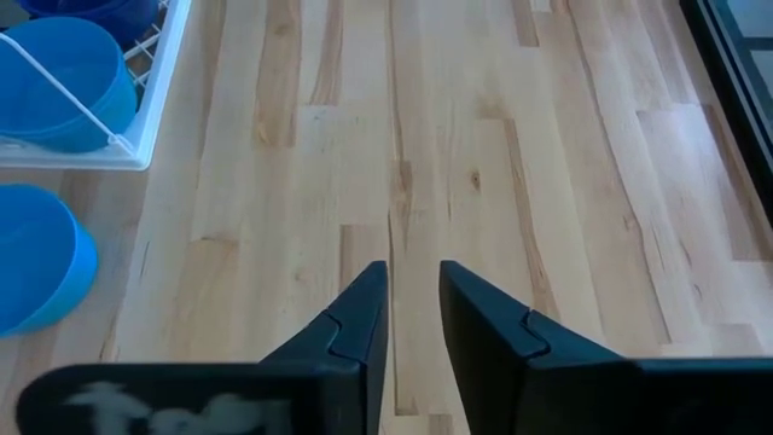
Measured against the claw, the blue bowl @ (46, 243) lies left.
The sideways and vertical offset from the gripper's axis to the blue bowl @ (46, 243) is 0.293 metres left and 0.080 metres down.
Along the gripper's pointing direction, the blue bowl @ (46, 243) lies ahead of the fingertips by 0.199 metres.
